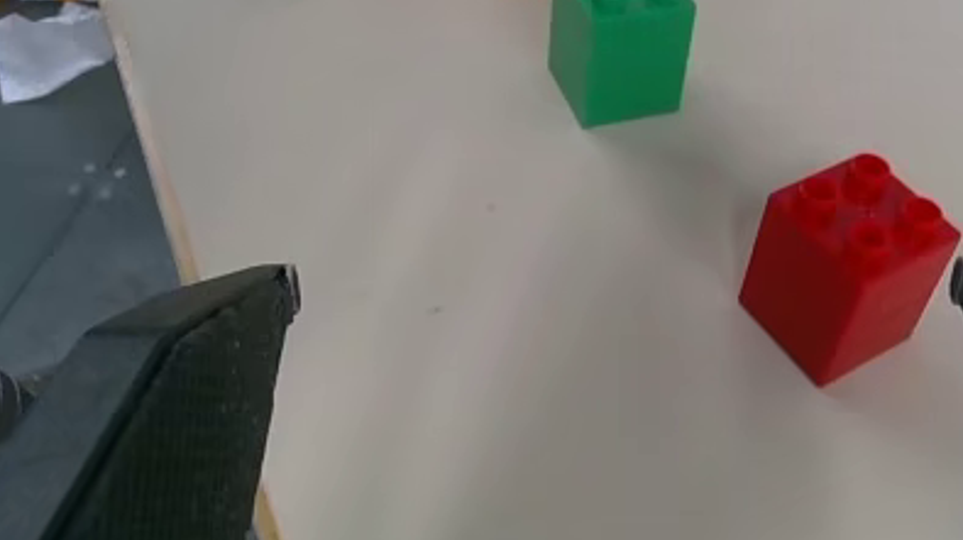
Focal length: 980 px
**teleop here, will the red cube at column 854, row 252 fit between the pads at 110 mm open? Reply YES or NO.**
YES

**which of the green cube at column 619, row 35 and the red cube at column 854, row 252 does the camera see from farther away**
the green cube

